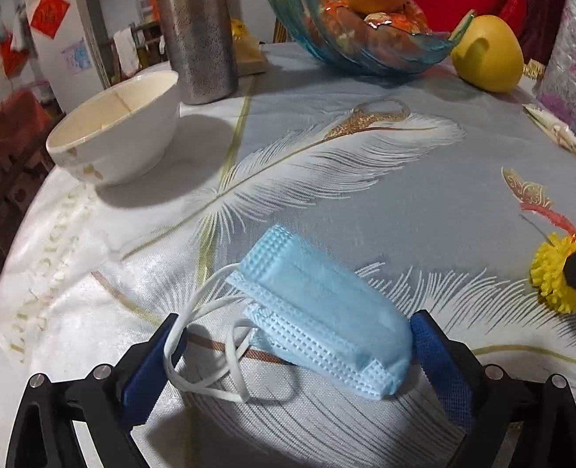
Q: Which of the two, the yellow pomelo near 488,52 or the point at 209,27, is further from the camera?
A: the yellow pomelo near 488,52
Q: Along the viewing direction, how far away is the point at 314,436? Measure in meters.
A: 0.080m
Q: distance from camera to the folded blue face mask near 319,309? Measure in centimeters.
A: 9.5cm
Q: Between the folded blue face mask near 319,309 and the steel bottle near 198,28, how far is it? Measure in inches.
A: 10.2in
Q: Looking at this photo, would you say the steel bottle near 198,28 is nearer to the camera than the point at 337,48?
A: yes
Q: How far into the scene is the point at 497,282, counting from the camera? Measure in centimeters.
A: 11.4cm
